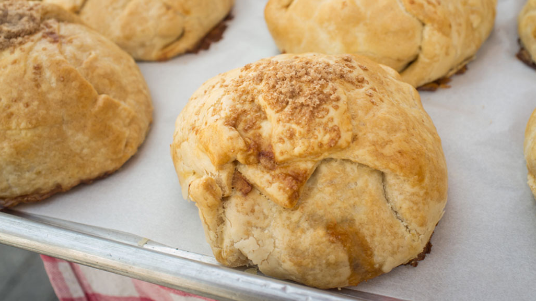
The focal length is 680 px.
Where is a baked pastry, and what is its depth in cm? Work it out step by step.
Position in the image: (312, 168)
Edge pixels: (174, 135), (445, 200)
Span in the image = √((445 − 174)² + (200 − 135)²) = 279 px
Real span ≈ 11.0 cm
Distance from the camera = focal length × real span / span in the image = 680 × 11.0 / 279 = 26.8 cm
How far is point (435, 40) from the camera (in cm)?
34.0
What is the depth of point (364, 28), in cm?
34.2
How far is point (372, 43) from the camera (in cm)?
34.1
